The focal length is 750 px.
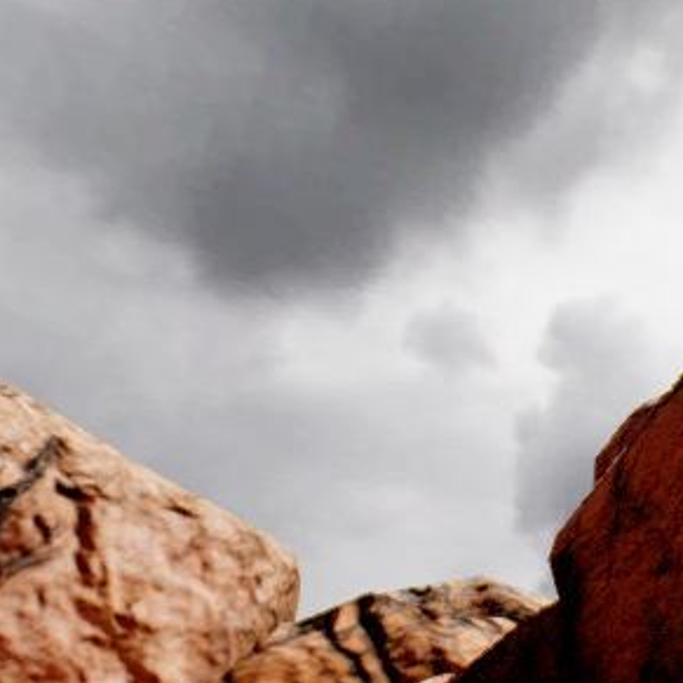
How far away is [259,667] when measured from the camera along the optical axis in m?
36.6

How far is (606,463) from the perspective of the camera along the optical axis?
56.0 feet

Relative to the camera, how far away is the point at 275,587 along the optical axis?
41937mm

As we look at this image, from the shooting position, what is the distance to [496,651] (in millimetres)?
11557

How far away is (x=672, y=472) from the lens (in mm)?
11263

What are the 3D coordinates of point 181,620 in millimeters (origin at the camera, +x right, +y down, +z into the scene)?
(-7559, 13741, 37436)

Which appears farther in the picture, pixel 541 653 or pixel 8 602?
pixel 8 602

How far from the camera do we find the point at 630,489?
12.4m

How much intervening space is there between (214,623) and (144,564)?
4.58 metres

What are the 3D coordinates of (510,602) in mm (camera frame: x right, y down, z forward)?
(9715, 14902, 41126)

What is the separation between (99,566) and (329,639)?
11.7 m

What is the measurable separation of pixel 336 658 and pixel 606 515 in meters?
27.2

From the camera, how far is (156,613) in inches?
1455

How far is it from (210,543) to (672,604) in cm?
3395

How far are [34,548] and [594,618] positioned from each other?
102 ft

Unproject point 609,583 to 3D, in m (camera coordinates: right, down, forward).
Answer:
(4.31, 3.90, 11.40)

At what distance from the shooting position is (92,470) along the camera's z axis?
3976cm

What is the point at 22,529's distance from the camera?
1436 inches

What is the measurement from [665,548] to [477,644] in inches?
1094
